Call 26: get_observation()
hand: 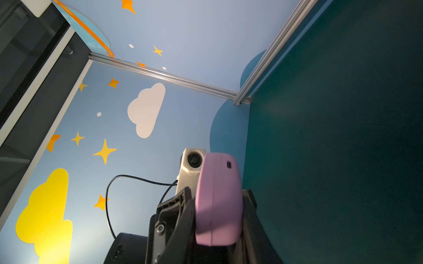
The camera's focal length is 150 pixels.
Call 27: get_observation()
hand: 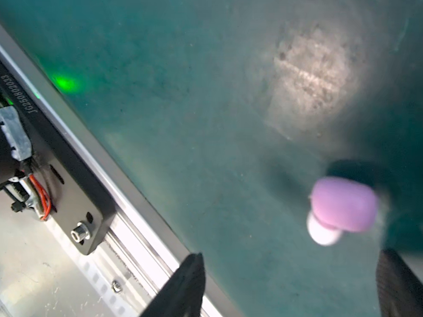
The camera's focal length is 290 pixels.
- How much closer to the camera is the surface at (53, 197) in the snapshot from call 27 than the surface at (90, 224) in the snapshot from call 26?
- 36.7 cm
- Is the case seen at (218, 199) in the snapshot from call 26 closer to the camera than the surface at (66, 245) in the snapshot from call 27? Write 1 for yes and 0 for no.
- 1
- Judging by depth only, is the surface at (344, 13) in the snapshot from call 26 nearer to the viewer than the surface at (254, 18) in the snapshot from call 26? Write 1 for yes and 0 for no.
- 1
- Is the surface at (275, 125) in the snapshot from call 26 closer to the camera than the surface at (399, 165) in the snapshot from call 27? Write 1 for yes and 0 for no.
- 0
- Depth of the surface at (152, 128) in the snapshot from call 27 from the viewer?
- 15.4 cm
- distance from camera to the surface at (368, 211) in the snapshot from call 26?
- 23.1 cm
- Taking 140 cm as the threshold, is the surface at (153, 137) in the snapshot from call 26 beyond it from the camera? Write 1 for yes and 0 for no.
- 0
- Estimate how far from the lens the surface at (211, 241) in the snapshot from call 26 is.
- 7.4 cm
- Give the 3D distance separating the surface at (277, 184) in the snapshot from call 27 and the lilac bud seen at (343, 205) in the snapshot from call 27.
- 3.1 cm
